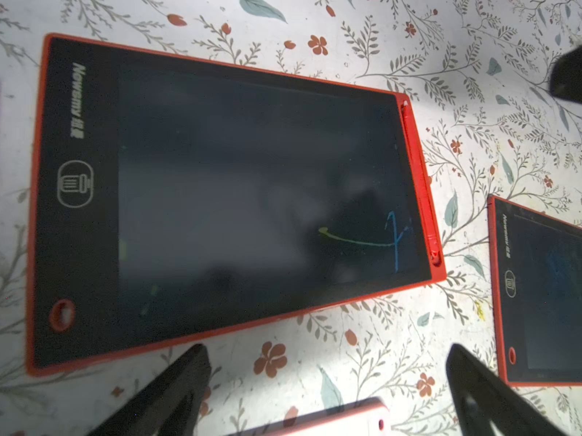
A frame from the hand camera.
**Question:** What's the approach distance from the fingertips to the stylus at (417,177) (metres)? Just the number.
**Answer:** 0.121

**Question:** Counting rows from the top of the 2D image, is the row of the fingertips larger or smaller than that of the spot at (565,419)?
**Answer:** smaller

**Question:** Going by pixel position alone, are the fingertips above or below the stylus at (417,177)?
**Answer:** below

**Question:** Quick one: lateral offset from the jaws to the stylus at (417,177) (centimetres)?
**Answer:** right 7.1

